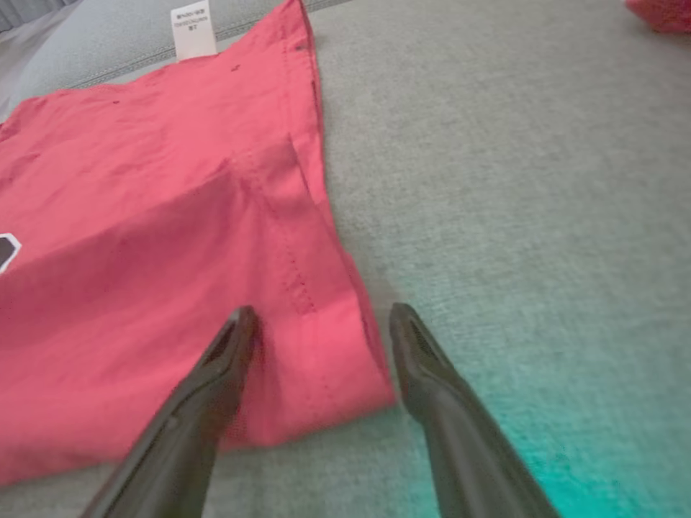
excess range of the surface at column 260, row 113 relative to the surface at column 15, row 473: 8 centimeters
excess range of the surface at column 214, row 206 relative to the surface at column 469, row 414: 4 centimeters
excess range of the surface at column 19, row 25 relative to the surface at column 615, row 441: 267 centimeters
the surface at column 541, row 416 distance to camera: 8 centimeters
